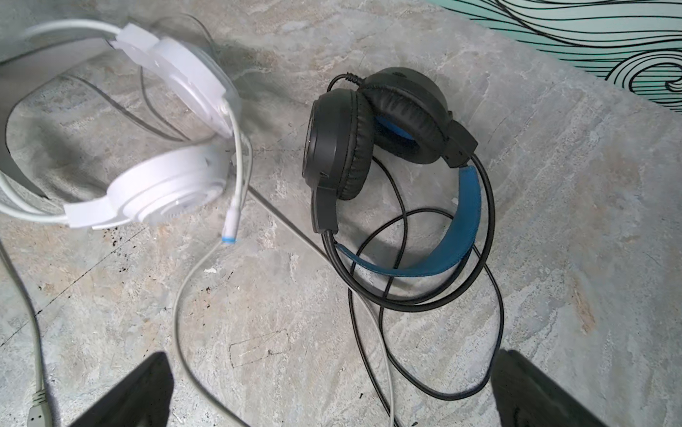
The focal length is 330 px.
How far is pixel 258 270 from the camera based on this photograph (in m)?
0.33

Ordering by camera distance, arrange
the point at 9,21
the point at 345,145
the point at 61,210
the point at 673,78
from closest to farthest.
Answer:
the point at 345,145, the point at 61,210, the point at 9,21, the point at 673,78

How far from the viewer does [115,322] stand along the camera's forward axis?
11.97 inches

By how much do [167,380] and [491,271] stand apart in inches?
13.77

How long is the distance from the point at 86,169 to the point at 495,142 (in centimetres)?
46.5

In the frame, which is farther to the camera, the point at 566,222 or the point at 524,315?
the point at 566,222

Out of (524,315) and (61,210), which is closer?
(61,210)

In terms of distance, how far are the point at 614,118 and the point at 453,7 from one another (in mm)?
262

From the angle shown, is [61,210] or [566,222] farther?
[566,222]

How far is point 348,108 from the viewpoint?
10.92 inches

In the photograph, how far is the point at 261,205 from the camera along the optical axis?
34.7 centimetres

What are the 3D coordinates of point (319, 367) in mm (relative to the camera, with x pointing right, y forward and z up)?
(-20, 324, -135)

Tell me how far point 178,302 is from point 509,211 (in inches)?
14.57

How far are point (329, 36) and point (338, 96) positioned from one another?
168 mm

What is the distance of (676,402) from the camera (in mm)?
372

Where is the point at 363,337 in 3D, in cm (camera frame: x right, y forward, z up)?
(2.1, 33.6, -11.3)

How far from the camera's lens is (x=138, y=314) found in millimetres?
308

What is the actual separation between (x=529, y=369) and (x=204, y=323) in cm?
29.4

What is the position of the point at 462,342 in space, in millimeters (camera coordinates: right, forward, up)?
(124, 350, -121)

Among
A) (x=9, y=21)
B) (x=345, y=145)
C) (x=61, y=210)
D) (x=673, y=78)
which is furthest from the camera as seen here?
(x=673, y=78)

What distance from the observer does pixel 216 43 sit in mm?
380

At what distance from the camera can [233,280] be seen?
328 millimetres

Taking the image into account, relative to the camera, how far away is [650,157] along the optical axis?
44.1 centimetres
